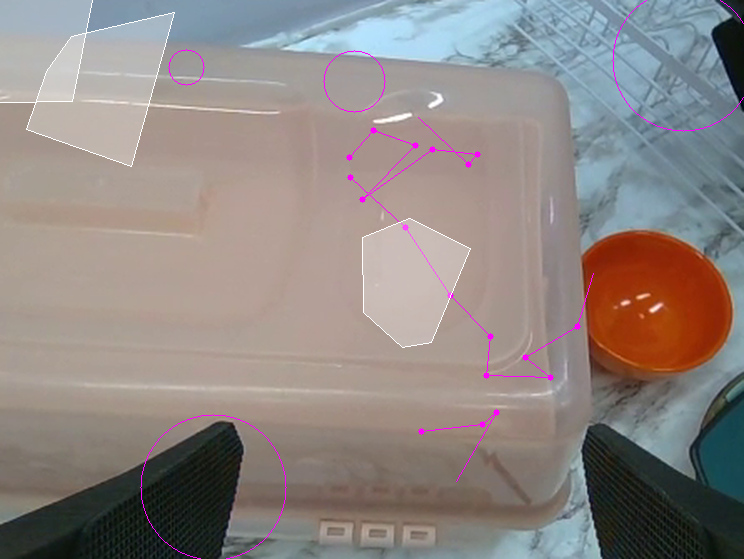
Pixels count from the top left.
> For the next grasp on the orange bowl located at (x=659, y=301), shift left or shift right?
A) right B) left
A
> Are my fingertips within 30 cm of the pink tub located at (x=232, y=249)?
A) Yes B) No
A
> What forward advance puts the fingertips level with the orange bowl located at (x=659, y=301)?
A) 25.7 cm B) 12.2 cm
A
